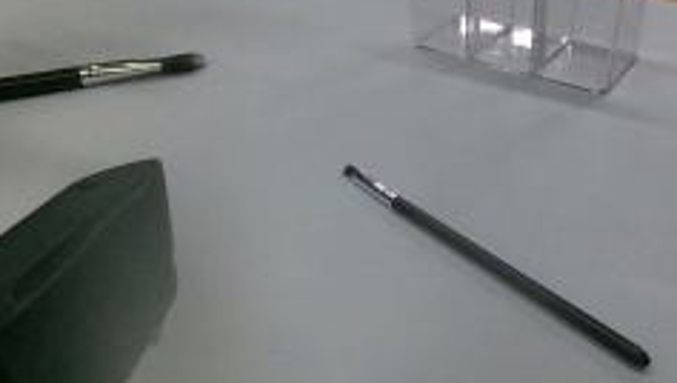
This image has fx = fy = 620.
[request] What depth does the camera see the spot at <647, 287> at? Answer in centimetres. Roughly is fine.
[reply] Approximately 21 cm.
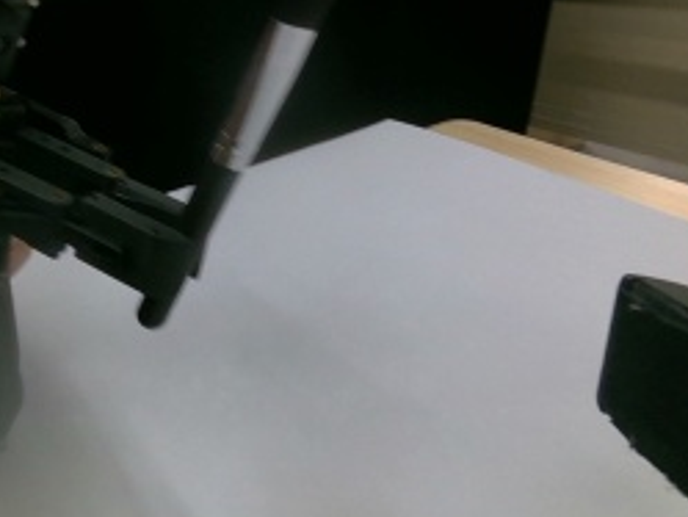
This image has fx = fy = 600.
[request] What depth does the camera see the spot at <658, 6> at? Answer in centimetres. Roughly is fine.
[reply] Approximately 143 cm.
